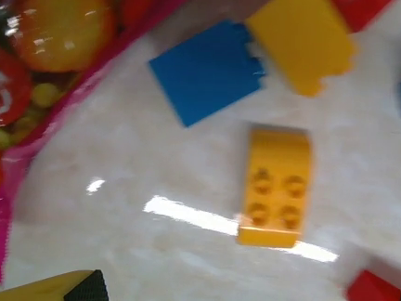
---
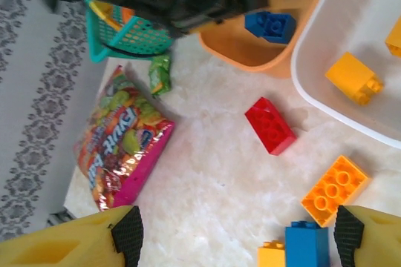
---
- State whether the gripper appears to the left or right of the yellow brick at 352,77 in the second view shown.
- Left
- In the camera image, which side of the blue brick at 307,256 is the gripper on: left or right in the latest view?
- Left
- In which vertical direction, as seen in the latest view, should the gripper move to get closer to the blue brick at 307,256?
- Down
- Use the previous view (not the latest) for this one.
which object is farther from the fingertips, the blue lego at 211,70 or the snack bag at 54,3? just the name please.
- The snack bag
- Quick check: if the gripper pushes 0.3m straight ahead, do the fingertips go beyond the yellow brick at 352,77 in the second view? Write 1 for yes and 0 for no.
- 1
